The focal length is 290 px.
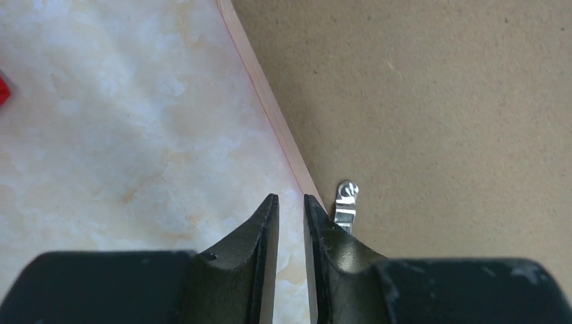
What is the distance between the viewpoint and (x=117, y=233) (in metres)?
0.256

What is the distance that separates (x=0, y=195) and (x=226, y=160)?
18.4 centimetres

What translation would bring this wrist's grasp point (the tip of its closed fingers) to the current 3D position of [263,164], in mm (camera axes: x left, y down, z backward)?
(25, -17, -114)

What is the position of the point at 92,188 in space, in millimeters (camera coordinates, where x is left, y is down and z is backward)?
(169, 23, -246)

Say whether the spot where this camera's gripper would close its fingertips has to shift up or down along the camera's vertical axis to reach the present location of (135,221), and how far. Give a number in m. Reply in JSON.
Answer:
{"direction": "down", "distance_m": 0.033}

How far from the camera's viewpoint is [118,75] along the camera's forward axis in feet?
0.761

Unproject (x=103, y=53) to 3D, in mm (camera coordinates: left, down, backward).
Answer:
(148, -85, -227)

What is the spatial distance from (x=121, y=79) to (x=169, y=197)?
0.105 m

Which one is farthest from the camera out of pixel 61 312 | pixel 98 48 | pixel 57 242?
pixel 57 242

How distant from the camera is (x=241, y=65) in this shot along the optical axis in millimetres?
244

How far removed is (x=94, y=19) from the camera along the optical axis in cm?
22.2

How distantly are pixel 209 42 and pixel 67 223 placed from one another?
0.196 m

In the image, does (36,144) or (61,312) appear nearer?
(61,312)

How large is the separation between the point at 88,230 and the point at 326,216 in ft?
0.788

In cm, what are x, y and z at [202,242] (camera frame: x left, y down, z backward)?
(8.2, 7.4, -26.9)

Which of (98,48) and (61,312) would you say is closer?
(61,312)

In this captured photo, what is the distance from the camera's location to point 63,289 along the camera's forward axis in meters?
0.031

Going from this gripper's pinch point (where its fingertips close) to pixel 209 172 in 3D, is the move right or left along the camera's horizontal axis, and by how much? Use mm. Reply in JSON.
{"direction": "left", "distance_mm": 72}

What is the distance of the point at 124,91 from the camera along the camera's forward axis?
0.235 meters

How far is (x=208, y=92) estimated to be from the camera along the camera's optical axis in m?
0.244

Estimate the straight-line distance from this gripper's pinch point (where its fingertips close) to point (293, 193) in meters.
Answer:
0.123

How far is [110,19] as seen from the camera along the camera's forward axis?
22.3 centimetres

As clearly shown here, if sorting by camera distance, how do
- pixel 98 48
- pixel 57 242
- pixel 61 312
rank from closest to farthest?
pixel 61 312, pixel 98 48, pixel 57 242

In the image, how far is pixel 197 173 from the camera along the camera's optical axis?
256 millimetres

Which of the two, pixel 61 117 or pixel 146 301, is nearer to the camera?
pixel 146 301

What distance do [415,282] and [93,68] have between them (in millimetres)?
274

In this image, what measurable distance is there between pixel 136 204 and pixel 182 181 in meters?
0.045
